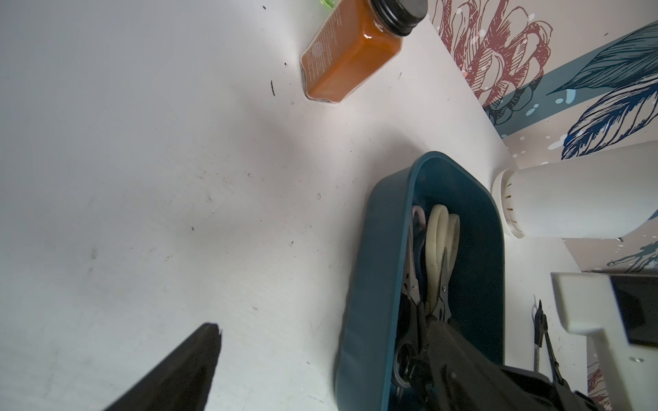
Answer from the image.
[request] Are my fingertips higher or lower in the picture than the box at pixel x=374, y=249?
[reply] Lower
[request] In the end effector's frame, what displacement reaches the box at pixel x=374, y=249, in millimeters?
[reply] 42 right, 36 down and 97 forward
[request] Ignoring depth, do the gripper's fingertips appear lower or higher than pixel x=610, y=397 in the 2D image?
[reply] Higher
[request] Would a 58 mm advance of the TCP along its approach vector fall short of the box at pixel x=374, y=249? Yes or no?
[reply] Yes
